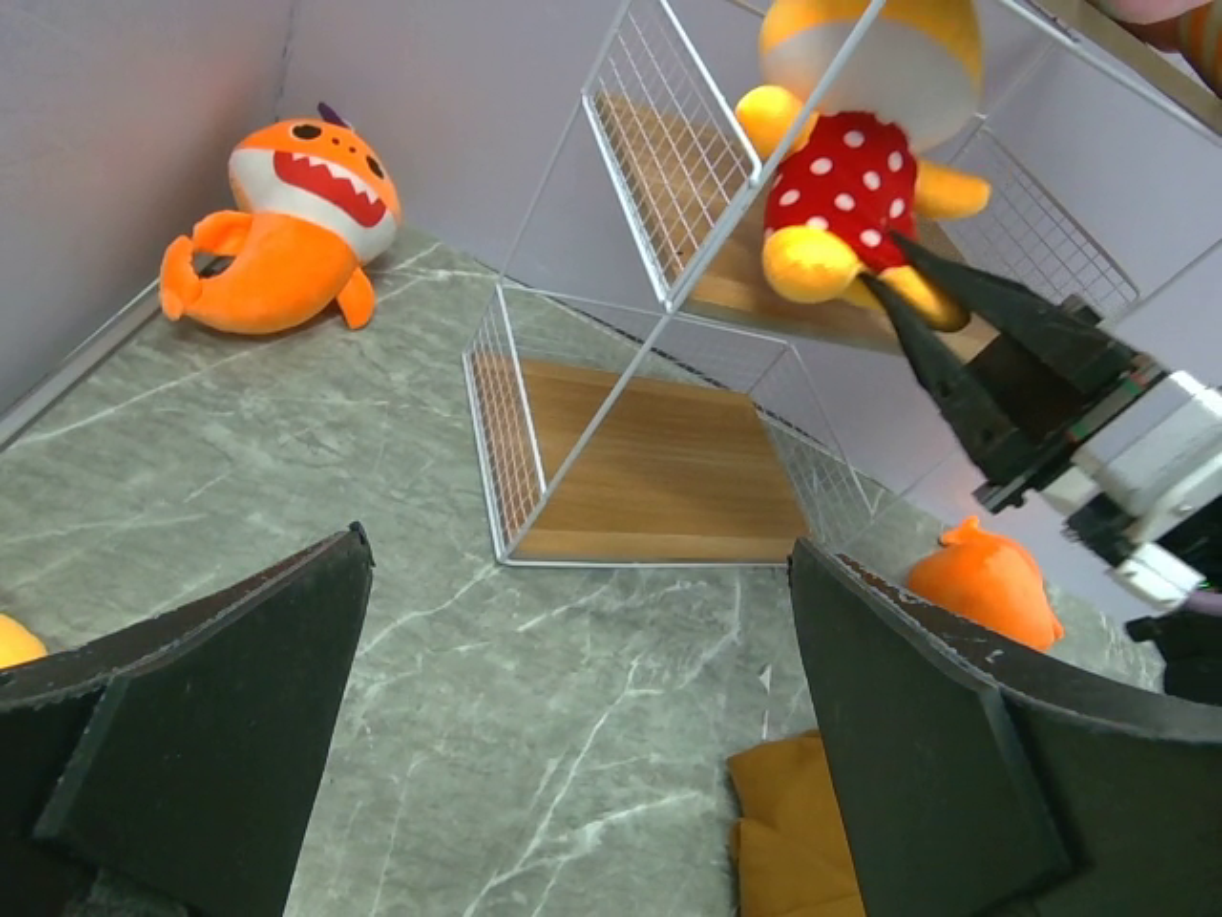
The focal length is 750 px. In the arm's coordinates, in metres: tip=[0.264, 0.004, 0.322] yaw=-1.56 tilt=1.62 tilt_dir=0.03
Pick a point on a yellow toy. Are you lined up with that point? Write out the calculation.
Yellow toy: pixel (854, 182)
Going straight down, the gripper lands at: (298, 888)
Offset right in the image ≈ 0.119 m
Offset up in the image ≈ 0.231 m
Image right, in the arm's axes = (cos(yaw), sin(yaw)) = (cos(-1.56), sin(-1.56)) = (0.011, -1.000)
Image up, in the arm's axes = (-sin(yaw), cos(yaw)) = (1.000, 0.011)
Move = offset right × image right + offset up × image up = 0.119 × (0.011, -1.000) + 0.231 × (1.000, 0.011) = (0.232, -0.116) m
New position = tip + move = (0.264, 0.004) + (0.232, -0.116) = (0.496, -0.112) m
Length of the move = √(0.232² + (-0.116)²) = 0.259 m
Lined up (within 0.02 m)? 0.259 ≥ 0.02, so no
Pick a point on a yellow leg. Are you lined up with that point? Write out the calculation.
Yellow leg: pixel (812, 266)
Going straight down, the gripper lands at: (298, 888)
Offset right in the image ≈ 0.109 m
Offset up in the image ≈ 0.193 m
Image right, in the arm's axes = (cos(yaw), sin(yaw)) = (cos(-1.56), sin(-1.56)) = (0.011, -1.000)
Image up, in the arm's axes = (-sin(yaw), cos(yaw)) = (1.000, 0.011)
Move = offset right × image right + offset up × image up = 0.109 × (0.011, -1.000) + 0.193 × (1.000, 0.011) = (0.194, -0.107) m
New position = tip + move = (0.264, 0.004) + (0.194, -0.107) = (0.458, -0.103) m
Length of the move = √(0.194² + (-0.107)²) = 0.222 m
Lined up (within 0.02 m)? 0.222 ≥ 0.02, so no
